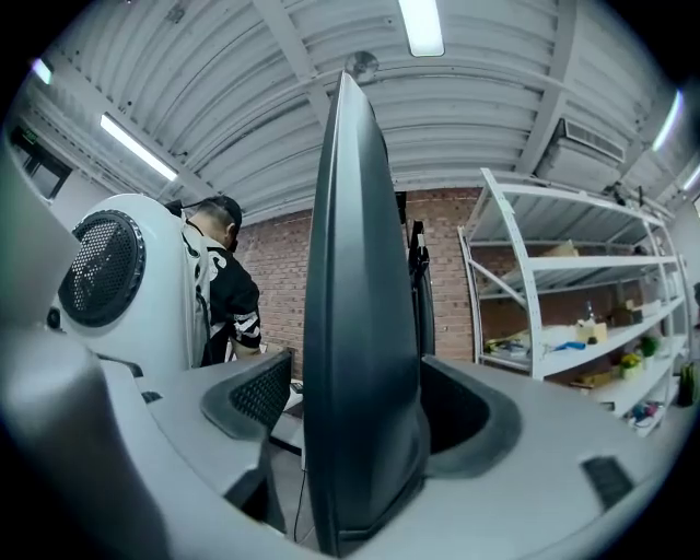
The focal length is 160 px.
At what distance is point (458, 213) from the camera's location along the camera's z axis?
1.276 m

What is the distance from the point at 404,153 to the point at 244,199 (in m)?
2.275

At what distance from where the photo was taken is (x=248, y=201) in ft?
7.180

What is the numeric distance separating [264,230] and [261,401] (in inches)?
91.29

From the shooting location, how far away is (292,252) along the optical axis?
5.607 ft

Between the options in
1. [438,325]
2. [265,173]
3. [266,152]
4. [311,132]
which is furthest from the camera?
[265,173]

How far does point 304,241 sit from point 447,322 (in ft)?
4.974

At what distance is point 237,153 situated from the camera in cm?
140.2

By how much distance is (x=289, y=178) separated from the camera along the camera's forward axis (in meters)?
1.821

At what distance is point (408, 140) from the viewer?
1281mm

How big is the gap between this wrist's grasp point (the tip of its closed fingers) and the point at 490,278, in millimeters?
1025

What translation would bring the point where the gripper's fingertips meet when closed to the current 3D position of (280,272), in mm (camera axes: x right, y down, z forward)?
(-734, -98, 1572)

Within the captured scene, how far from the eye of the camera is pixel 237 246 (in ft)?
6.842

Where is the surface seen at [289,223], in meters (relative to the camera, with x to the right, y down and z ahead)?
(-0.732, -0.642, 1.868)

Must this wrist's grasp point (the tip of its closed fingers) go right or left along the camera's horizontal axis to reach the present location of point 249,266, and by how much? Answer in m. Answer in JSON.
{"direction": "left", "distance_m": 1.236}

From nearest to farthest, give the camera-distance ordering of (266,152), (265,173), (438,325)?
(438,325), (266,152), (265,173)

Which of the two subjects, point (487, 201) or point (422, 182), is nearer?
point (487, 201)

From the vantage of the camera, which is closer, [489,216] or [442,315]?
[489,216]

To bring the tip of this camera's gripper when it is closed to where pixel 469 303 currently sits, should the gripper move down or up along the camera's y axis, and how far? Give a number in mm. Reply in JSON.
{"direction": "down", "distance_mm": 140}

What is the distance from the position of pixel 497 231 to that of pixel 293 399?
175.0cm

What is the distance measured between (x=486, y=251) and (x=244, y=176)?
2.757 m

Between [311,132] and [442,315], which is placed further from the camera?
[311,132]

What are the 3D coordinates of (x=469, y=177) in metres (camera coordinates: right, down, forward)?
(1.144, -0.954, 1.241)

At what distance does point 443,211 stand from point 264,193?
225.2 centimetres

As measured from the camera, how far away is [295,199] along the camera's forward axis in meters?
1.763

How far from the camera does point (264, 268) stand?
1780mm

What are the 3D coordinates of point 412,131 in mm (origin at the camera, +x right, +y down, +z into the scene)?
(580, -1351, 1187)
